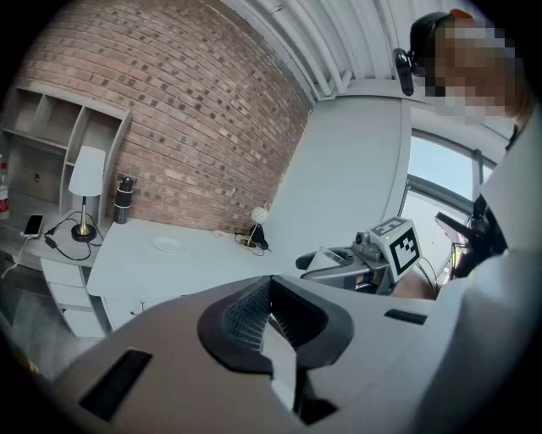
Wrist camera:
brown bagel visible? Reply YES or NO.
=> NO
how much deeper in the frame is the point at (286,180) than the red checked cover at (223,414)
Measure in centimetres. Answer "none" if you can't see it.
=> none
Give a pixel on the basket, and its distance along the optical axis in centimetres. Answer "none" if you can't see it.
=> none
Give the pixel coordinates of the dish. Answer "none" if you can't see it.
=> (168,245)
